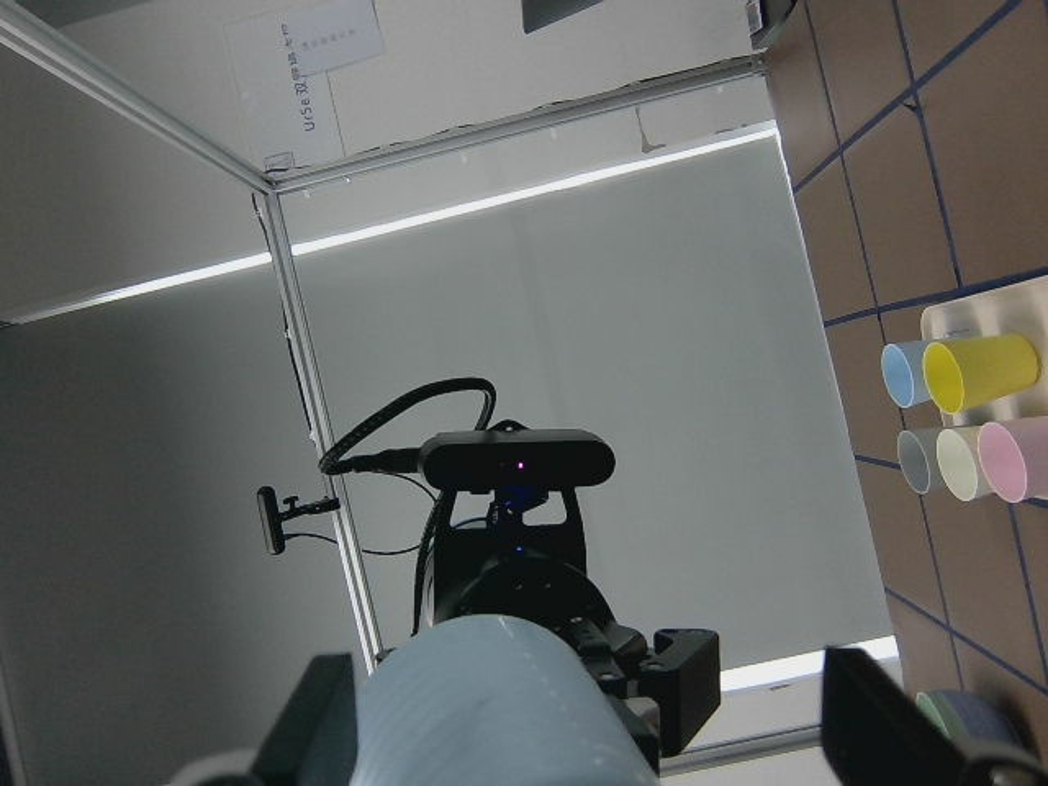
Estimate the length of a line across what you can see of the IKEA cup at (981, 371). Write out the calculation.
True size ≈ 6.5 cm
Edge pixels: (972, 338), (991, 401)
Size in pixels = √((991 - 972)² + (401 - 338)²) = 66 px
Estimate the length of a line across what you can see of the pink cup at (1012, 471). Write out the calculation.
True size ≈ 7.5 cm
Edge pixels: (1012, 421), (1012, 501)
Size in pixels = 501 - 421 = 80 px
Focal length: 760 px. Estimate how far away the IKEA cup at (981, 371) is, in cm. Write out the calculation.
Depth = focal length · true size / size in pixels = 760 · 6.5 / 66 = 74.8 cm
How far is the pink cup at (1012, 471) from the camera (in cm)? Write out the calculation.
Depth = focal length · true size / size in pixels = 760 · 7.5 / 80 = 71.2 cm
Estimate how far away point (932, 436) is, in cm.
86.7
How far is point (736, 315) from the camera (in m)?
2.492
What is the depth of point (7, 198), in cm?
267.5
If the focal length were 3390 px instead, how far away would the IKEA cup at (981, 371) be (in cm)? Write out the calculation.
Depth = focal length · true size / size in pixels = 3390 · 6.5 / 66 = 333.9 cm
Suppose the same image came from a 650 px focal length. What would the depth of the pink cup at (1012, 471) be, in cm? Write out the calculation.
Depth = focal length · true size / size in pixels = 650 · 7.5 / 80 = 60.9 cm
